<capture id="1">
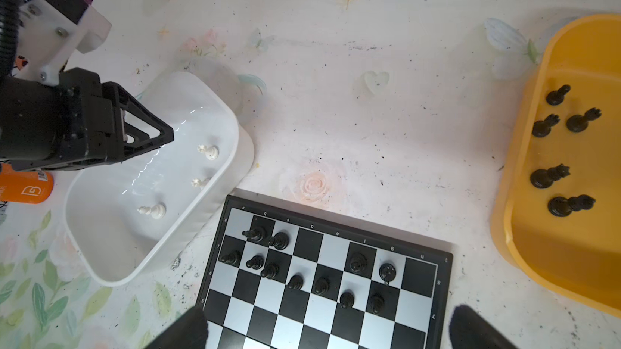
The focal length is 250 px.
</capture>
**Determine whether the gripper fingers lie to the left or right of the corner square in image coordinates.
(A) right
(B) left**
(B)

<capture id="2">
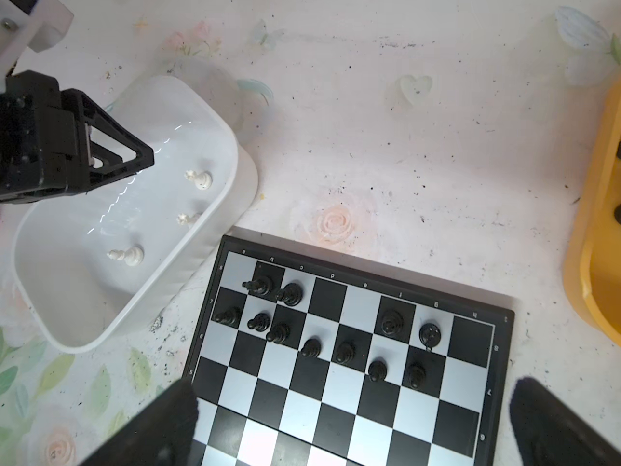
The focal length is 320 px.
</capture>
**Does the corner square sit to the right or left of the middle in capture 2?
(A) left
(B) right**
(B)

